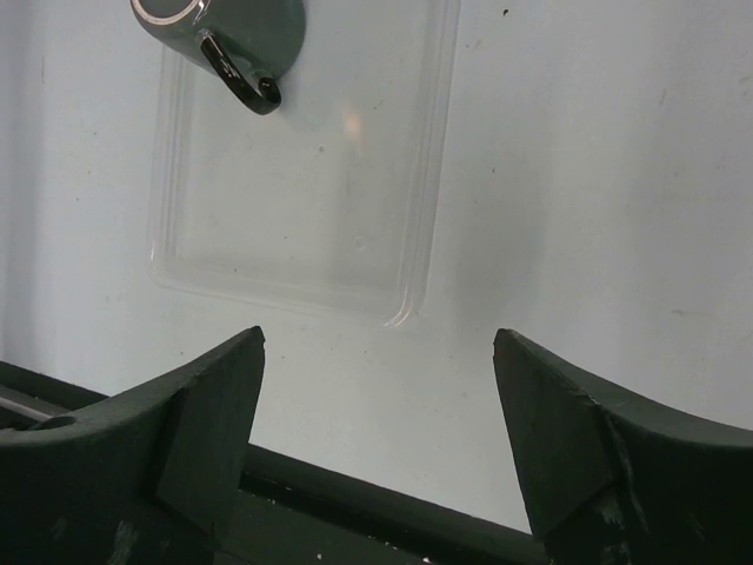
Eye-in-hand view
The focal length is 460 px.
Suppose the mug gets flicked horizontally so it leaves the picture as soon as possible. Does it go right or left?
left
To separate the mug from the gripper, is it good advice to move the mug toward the camera image's right?
no
Should the camera swing right or left to carry the handle away from the centre of the view?
right
